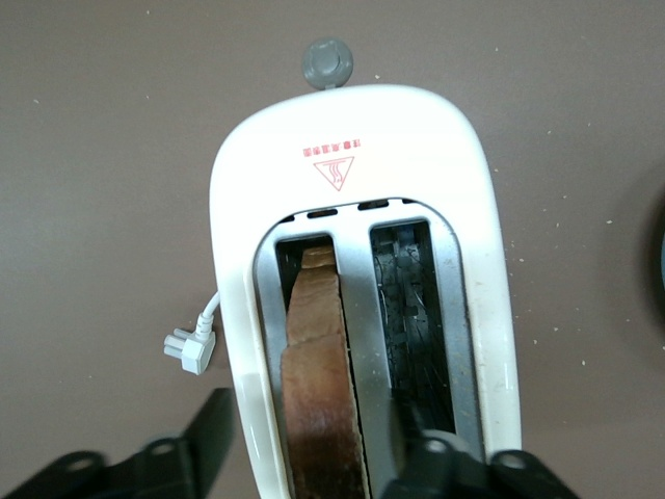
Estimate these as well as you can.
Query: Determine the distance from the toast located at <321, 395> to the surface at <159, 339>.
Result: 29 cm.
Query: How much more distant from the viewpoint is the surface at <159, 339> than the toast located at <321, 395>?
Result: 24 cm.
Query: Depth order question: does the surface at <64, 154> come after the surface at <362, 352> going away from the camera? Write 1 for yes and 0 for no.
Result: 1
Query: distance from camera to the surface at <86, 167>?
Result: 34 cm.
